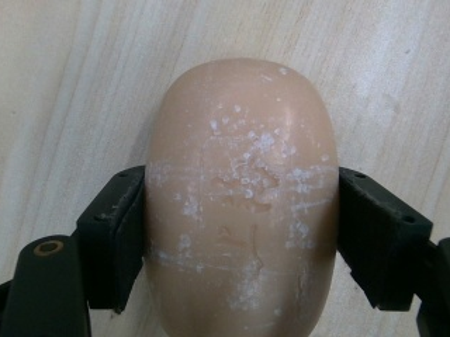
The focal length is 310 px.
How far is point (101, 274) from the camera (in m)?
0.069
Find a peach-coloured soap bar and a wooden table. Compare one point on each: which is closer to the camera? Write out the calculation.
Peach-coloured soap bar: at (241, 204), depth ≈ 7.2 cm
Wooden table: at (4, 90), depth ≈ 11.3 cm
Comparison: 7.2 < 11.3
Closer: peach-coloured soap bar
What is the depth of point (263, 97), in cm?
7.7
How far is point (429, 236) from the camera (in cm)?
6.6
